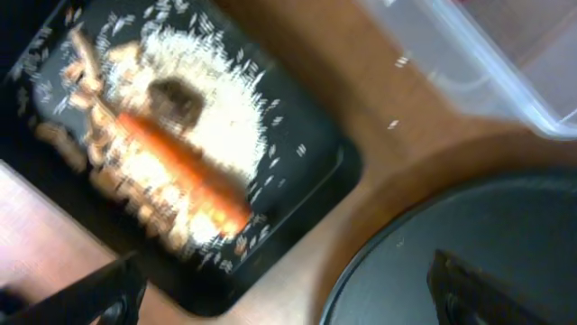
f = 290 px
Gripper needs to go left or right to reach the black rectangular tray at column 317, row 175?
right

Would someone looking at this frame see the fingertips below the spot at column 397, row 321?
no

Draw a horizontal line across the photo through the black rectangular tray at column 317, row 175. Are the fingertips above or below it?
below

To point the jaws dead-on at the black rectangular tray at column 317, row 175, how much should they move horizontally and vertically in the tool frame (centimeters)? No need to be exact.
2 to the right and 5 down

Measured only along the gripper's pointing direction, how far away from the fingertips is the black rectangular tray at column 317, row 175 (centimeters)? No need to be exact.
15

